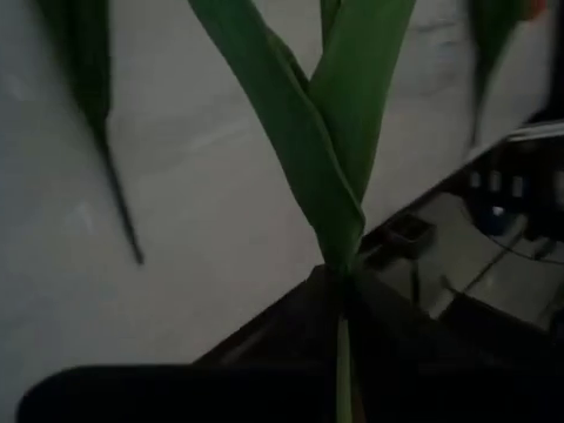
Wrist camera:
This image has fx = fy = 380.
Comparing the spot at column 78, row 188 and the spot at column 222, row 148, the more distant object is the spot at column 222, row 148.
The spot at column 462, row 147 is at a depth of 48.8 centimetres.
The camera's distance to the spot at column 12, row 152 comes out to 21.6 centimetres.
